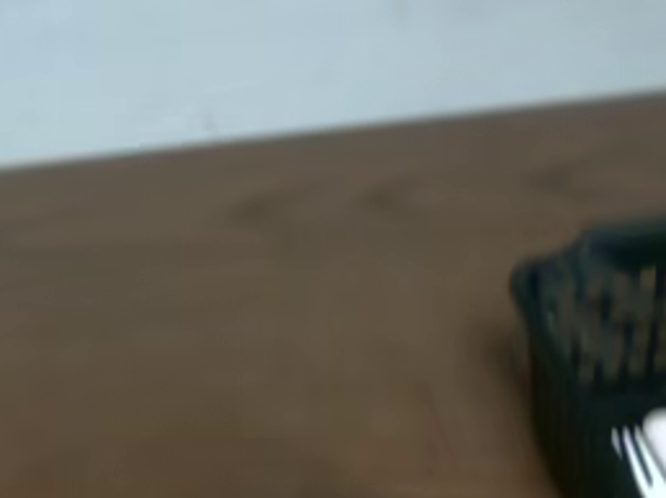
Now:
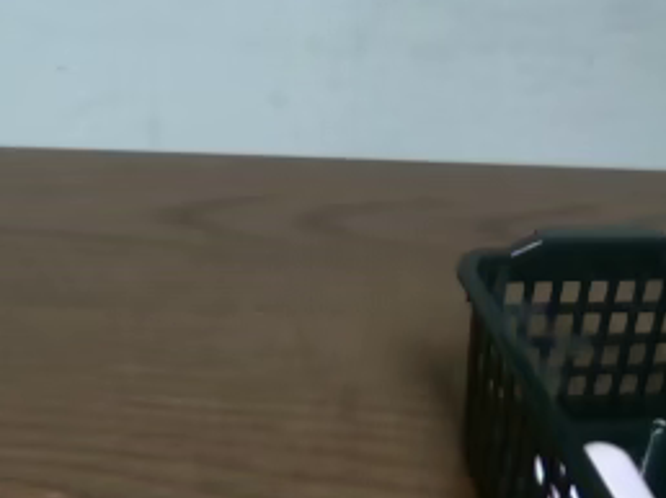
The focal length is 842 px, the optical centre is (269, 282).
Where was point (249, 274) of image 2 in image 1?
[317, 268]
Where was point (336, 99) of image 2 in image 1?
[381, 65]
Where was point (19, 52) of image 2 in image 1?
[71, 71]
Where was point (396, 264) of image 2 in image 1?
[456, 236]
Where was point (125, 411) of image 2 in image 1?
[223, 429]
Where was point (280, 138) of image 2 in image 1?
[330, 110]
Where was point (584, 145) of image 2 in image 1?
[638, 69]
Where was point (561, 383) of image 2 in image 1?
[621, 359]
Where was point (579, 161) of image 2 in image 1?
[634, 85]
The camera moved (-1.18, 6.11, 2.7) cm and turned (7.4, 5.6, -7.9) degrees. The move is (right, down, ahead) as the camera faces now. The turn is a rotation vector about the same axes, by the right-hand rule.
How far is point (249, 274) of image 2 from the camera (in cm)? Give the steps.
Match in image 1: (317, 268)
Lens distortion: small
Without the rotation = (317, 268) rotated by (-7.4, -5.6, 7.9) degrees = (229, 378)
Shift in y = 378 - 274 = 104 px
Pixels from centre = 378 - 282 = 96 px
Depth = (focal length * move down - pixels from centre * move ahead) / shift = (842 * 6.11 - 96 * 2.7) / 104 = (5144.62 - 259.2) / 104 = 4885.42 / 104 = 47.0 cm
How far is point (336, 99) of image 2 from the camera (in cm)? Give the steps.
Match in image 1: (381, 65)
Lens distortion: small
Without the rotation = (381, 65) rotated by (-7.4, -5.6, 7.9) degrees = (317, 190)
Shift in y = 190 - 99 = 91 px
Pixels from centre = 190 - 282 = -92 px
Depth = (focal length * move down - pixels from centre * move ahead) / shift = (842 * 6.11 - (-92) * 2.7) / 91 = (5144.62 - (-248.4)) / 91 = 5393.02 / 91 = 59.3 cm
